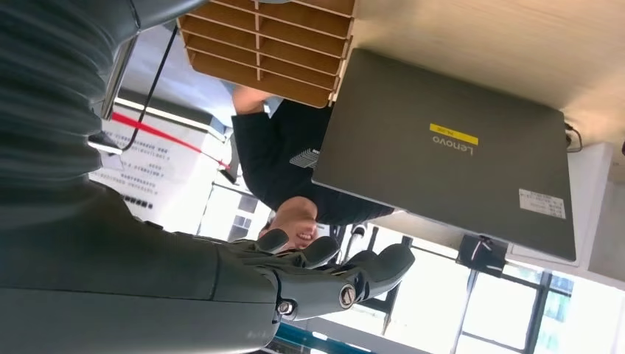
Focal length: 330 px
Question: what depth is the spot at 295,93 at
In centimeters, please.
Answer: 44.2 cm

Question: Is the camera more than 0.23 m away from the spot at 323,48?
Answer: yep

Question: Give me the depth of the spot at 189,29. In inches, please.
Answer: 15.5 in

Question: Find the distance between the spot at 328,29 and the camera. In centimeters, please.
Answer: 34.7 cm

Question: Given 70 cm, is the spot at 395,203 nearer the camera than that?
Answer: yep

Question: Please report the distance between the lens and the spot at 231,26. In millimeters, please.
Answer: 373 mm

